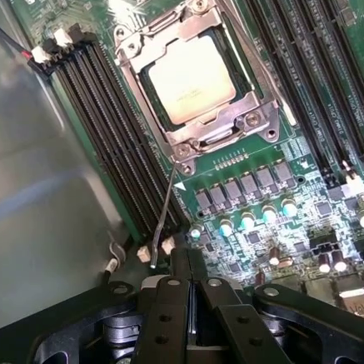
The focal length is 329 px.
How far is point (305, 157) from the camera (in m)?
0.19
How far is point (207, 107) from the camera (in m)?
0.19
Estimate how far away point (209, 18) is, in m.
0.18
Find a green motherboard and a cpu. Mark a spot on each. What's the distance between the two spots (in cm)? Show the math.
Green motherboard: at (312, 189), depth ≈ 19.4 cm
Cpu: at (192, 78), depth ≈ 19.0 cm
Difference in the image plane ≈ 9.7 cm
Depth difference = 19.4 − 19.0 = 0.4 cm
Total distance = √(difference in the image plane² + depth difference²) = √(9.7² + 0.4²) = 9.7 cm
